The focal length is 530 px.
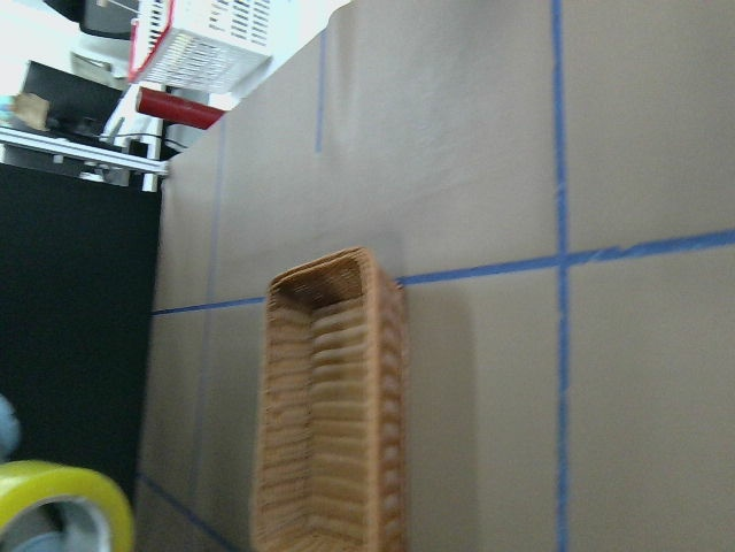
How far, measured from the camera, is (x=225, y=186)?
1069mm

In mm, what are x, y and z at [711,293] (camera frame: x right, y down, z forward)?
(221, 13, 342)

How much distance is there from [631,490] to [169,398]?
1.076 m

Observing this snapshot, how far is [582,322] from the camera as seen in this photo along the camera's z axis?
0.413m

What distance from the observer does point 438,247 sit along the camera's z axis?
552mm

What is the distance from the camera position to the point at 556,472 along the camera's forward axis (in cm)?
41.7

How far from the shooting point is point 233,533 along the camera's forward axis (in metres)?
0.872

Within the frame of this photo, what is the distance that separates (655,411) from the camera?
0.363 meters

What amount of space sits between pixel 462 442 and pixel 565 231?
0.706 ft

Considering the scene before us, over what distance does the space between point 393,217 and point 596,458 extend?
33.3cm

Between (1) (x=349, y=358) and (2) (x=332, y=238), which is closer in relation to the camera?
(1) (x=349, y=358)

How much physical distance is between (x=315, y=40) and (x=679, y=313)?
670 millimetres

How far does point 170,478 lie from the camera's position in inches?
45.31

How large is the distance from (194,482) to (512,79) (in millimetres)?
931

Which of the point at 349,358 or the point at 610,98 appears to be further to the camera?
the point at 349,358

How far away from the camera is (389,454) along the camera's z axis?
528mm

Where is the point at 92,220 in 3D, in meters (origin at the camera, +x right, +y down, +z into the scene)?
(-0.695, -0.136, 1.335)

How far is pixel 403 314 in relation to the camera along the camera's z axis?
581mm

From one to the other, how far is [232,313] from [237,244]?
0.128 m

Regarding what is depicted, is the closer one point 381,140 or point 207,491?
point 381,140

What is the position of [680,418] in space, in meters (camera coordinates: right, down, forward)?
(0.206, 0.095, 0.350)

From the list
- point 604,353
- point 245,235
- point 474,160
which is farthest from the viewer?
point 245,235

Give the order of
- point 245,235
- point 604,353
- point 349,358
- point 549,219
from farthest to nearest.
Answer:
point 245,235, point 349,358, point 549,219, point 604,353
